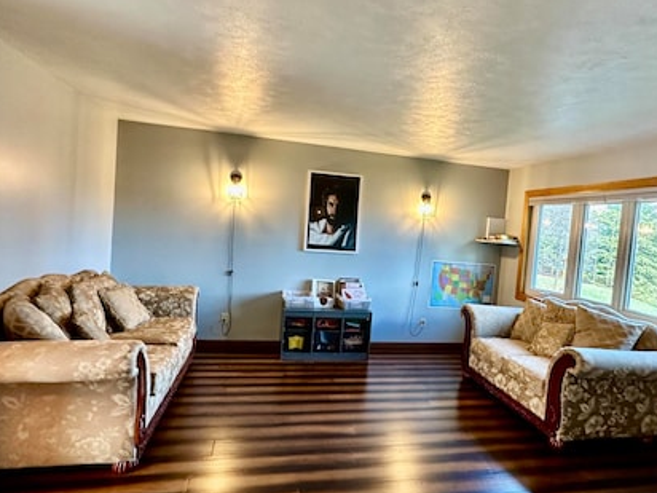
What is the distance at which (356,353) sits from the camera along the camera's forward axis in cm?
468

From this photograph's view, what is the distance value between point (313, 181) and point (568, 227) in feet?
9.39

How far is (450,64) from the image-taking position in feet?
7.21

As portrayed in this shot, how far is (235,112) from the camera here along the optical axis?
3.76 metres

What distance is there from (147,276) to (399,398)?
9.61ft

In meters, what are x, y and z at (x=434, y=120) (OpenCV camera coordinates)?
(0.86, -1.01, 3.31)

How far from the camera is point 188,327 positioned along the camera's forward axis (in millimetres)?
3989

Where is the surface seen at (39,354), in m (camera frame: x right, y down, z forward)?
(-1.44, 0.55, 2.29)

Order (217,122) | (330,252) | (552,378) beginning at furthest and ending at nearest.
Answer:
(330,252) → (217,122) → (552,378)

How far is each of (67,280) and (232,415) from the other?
1601mm

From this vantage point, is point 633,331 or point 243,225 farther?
point 243,225

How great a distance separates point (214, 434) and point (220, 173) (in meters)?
2.78

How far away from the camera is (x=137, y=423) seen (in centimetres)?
249

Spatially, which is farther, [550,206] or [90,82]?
[550,206]

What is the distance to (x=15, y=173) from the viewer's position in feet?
9.55

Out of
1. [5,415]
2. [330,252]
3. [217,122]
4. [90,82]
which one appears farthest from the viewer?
[330,252]

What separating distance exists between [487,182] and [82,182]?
438 centimetres

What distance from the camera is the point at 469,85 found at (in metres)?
2.47

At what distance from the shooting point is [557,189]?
4.39 m

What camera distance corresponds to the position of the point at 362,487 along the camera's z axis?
2.38 meters

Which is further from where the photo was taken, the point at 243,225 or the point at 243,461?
the point at 243,225

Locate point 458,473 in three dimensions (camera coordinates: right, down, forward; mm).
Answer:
(813, 1401, 2532)

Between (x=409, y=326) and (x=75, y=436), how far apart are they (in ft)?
12.0
